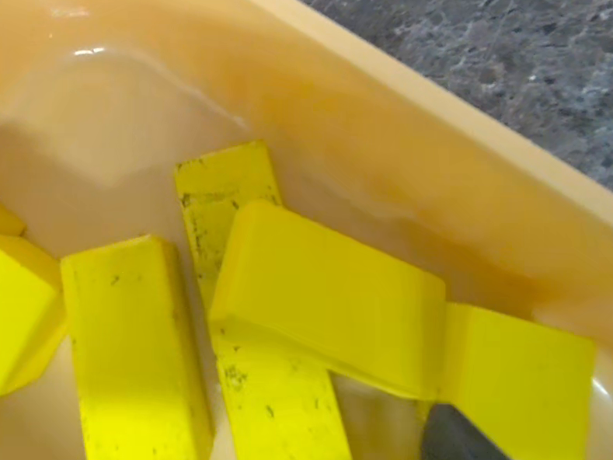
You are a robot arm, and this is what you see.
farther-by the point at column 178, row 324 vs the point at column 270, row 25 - 23 mm
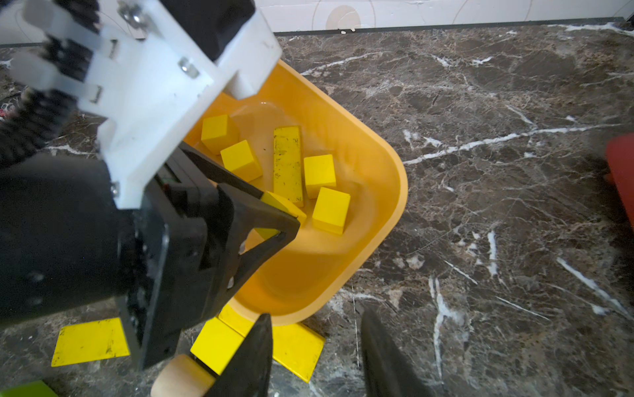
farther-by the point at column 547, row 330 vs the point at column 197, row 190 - 83 mm
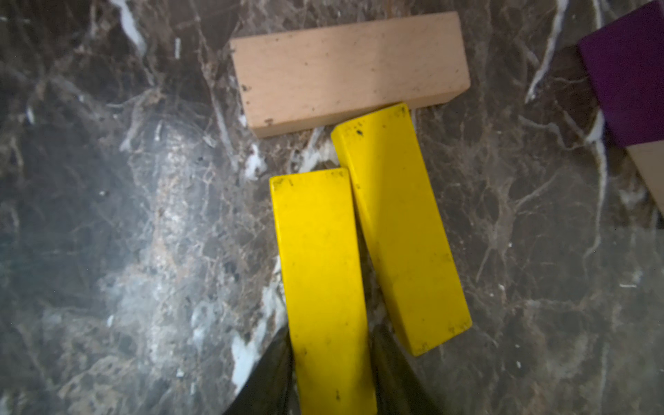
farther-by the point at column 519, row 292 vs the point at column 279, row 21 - 24 mm
